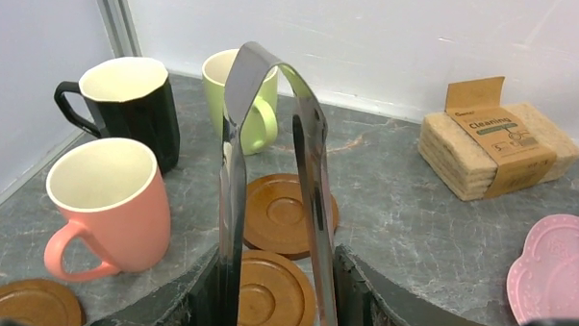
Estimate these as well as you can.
lateral correction for the pale green mug at pixel [260, 131] - left
the black mug at pixel [120, 111] separation from fingertips - 271 millimeters
forward end effector travel left to the pale green mug at pixel [260, 131] - 256 millimeters
